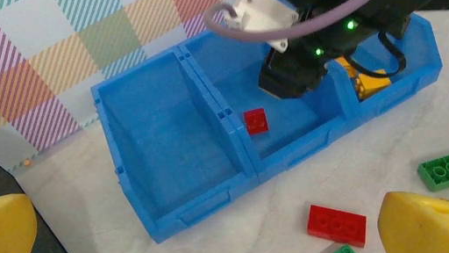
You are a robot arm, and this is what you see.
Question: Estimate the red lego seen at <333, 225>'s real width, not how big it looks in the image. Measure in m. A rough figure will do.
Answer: I'd put it at 0.04 meters.

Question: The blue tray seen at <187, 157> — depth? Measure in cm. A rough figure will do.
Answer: Estimated at 54 centimeters.

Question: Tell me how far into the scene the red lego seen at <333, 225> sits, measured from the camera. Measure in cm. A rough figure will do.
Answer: It's roughly 41 centimeters from the lens.

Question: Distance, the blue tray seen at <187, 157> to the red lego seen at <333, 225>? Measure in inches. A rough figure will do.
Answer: I'd say 9 inches.

